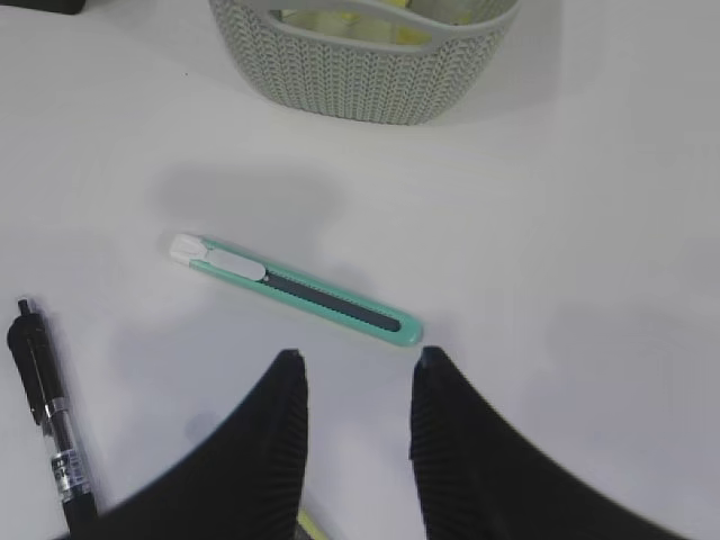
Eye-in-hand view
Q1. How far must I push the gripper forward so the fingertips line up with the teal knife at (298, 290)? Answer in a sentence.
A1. Depth-wise, along the approach, the teal knife at (298, 290) lies in front of the fingers by 0.137 m.

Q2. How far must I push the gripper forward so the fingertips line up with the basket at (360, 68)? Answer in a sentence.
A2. Depth-wise, along the approach, the basket at (360, 68) lies in front of the fingers by 0.167 m.

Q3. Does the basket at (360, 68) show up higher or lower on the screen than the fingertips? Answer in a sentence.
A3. In the picture, the basket at (360, 68) appears higher than the fingertips.

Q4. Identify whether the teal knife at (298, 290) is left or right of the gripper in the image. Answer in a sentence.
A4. Relative to my fingers, the teal knife at (298, 290) is on my left.

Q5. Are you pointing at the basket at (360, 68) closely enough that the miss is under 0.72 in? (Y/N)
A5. N

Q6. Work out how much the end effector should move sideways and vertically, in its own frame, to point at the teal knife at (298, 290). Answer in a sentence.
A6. To center the teal knife at (298, 290) on the tool axis, the gripper moves 0.026 m left and 0.057 m down.

